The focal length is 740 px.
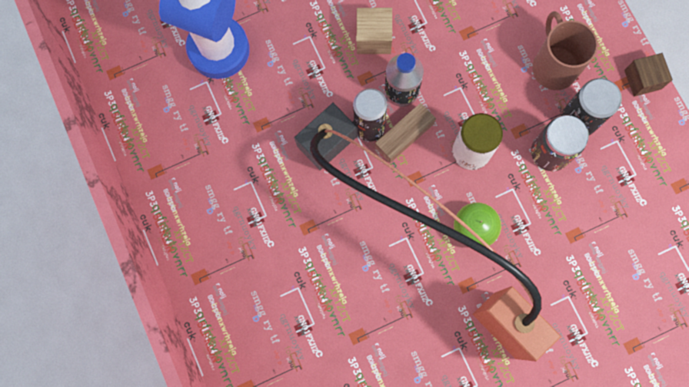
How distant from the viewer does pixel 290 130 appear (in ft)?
4.26

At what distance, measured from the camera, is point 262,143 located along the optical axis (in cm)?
129.6

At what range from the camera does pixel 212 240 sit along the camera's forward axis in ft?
4.15

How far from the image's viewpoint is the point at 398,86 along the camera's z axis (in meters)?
1.21

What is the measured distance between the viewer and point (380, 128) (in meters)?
1.23

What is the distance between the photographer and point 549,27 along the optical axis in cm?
128.3

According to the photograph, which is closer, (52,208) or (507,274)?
(507,274)

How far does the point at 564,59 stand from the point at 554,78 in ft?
0.25

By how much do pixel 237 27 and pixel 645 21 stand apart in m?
1.28

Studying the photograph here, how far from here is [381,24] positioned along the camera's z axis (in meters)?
1.27

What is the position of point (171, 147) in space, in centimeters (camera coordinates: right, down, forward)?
(-30.3, -8.0, 129.9)

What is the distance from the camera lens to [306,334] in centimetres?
123.0

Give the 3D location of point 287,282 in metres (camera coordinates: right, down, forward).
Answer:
(-0.096, 0.149, 1.248)

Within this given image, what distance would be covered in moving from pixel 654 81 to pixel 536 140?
0.732 ft

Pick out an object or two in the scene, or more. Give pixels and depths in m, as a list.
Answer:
- can (477,140): 1.161 m
- bottle (403,79): 1.197 m
- mug (567,49): 1.305 m
- jar (560,143): 1.166 m

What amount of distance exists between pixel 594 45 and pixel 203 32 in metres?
0.63

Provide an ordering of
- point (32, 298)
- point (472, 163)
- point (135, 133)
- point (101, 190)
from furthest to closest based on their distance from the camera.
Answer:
point (32, 298) > point (135, 133) > point (472, 163) > point (101, 190)

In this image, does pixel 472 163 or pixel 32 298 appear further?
pixel 32 298
